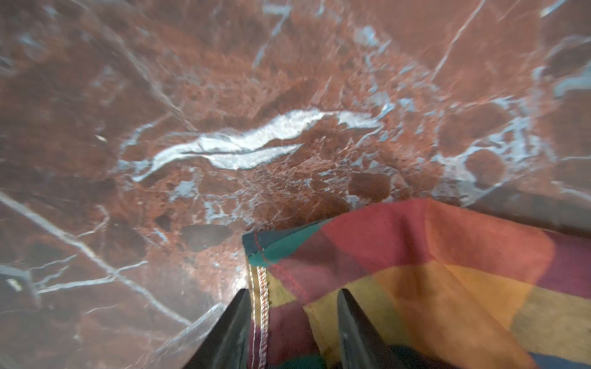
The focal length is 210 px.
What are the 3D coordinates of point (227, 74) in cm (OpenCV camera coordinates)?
(-3.0, -4.7, 9.5)

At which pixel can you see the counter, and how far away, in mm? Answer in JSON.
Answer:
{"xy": [223, 143], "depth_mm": 101}

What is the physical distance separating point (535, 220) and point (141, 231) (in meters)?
0.20

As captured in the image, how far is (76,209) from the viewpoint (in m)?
0.11

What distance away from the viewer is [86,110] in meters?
0.10

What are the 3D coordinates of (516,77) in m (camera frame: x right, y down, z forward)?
(0.097, -0.043, 0.091)

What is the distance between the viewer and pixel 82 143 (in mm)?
104

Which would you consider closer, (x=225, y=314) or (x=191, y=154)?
(x=225, y=314)

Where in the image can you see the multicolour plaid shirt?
(431, 271)

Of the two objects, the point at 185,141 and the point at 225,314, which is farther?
the point at 185,141

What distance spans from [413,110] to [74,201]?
0.18m

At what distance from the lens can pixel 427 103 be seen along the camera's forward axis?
94mm

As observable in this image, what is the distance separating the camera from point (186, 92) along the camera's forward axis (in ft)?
0.32

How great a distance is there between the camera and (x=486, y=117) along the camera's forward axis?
94mm

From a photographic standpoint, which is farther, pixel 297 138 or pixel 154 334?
pixel 154 334

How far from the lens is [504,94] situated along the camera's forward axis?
0.09m

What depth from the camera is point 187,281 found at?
0.387 ft

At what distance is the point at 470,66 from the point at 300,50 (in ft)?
0.24

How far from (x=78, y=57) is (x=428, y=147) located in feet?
0.55
